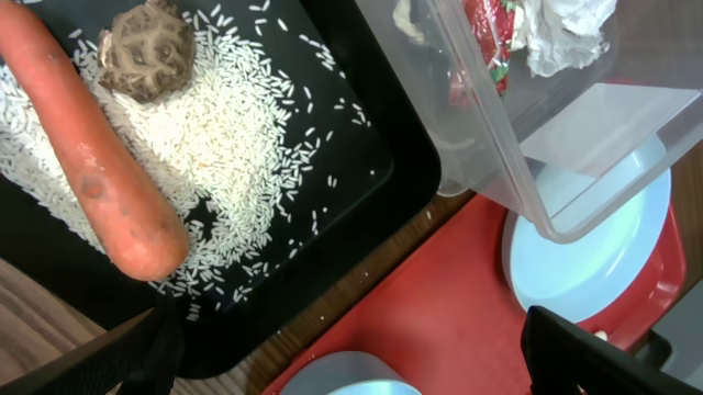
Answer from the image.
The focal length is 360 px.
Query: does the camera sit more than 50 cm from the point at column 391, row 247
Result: nope
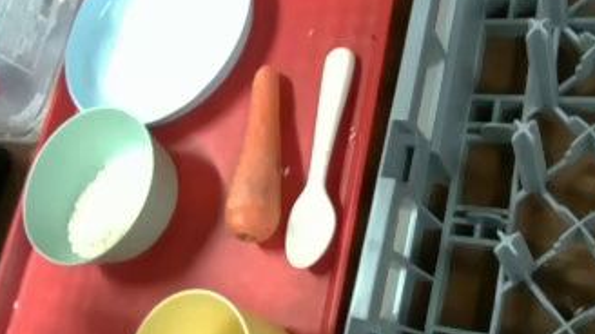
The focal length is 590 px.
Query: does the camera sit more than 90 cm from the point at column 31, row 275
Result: nope
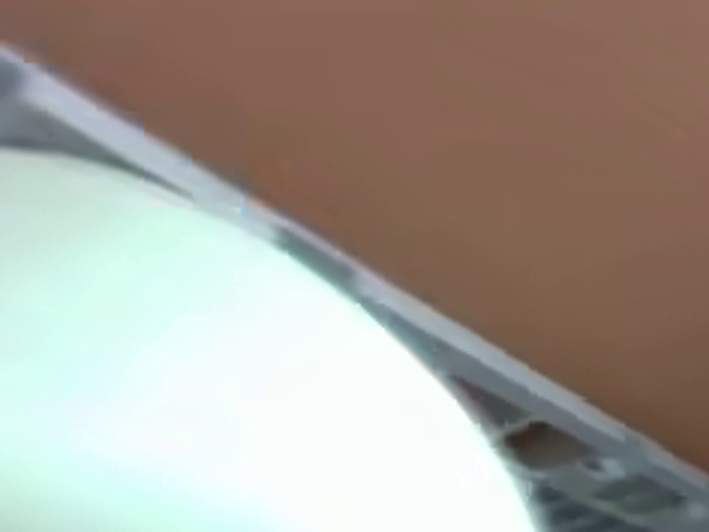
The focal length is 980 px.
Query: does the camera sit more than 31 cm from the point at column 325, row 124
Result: nope
